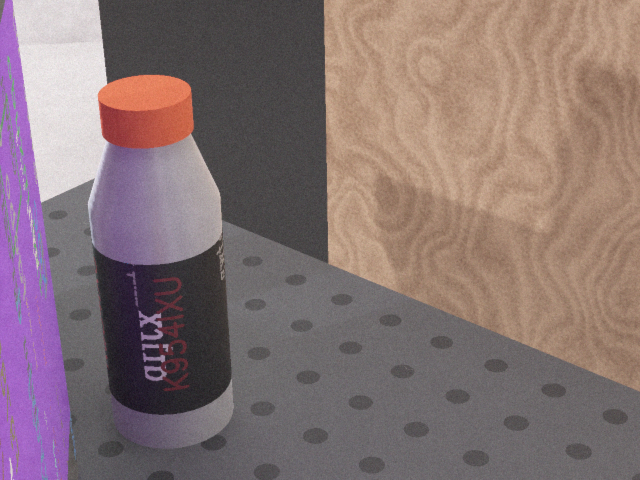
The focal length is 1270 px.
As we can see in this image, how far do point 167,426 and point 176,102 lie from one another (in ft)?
0.390

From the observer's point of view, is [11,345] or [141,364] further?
[141,364]

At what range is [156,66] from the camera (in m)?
1.715

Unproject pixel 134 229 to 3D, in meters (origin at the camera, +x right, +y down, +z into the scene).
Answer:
(-0.060, -0.003, 0.411)

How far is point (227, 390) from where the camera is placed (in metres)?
0.460

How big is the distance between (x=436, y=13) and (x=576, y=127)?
10.3 cm

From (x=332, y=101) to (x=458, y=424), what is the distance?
1.193ft

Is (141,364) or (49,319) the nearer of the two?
(49,319)

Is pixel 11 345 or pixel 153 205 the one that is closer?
pixel 11 345

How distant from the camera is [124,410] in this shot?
452 millimetres

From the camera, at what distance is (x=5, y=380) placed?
276 mm

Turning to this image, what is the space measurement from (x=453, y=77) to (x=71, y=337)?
29.9cm

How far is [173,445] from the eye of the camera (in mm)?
453

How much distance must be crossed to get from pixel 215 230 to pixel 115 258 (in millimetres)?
34

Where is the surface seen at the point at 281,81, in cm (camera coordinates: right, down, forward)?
(-4.7, -19.5, 156.7)

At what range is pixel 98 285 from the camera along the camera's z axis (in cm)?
43.6

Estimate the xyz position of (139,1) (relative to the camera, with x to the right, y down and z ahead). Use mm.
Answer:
(-239, -316, 1686)

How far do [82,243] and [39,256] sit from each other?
215mm

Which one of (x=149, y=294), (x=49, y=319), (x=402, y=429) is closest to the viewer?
(x=49, y=319)

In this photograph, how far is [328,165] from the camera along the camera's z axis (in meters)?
0.814

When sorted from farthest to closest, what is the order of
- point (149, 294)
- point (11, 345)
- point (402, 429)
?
point (402, 429) > point (149, 294) > point (11, 345)

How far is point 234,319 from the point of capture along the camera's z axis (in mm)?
527

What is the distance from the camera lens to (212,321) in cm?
43.8
